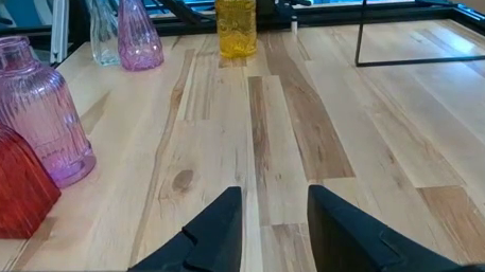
After applying np.flipud to the image, which would appear higher, the ribbed pink vase at pixel 28,91 or the red vase at pixel 1,192?
1: the red vase
2: the ribbed pink vase

1

Counting pixel rows from the top of the image, which of the ribbed pink vase at pixel 28,91 or the red vase at pixel 1,192 has the lower row index?
1: the ribbed pink vase
2: the red vase

1

If this picture were projected onto a screen, which side would the red vase at pixel 1,192 be on for the audience in front: left or right?
1: right
2: left

2

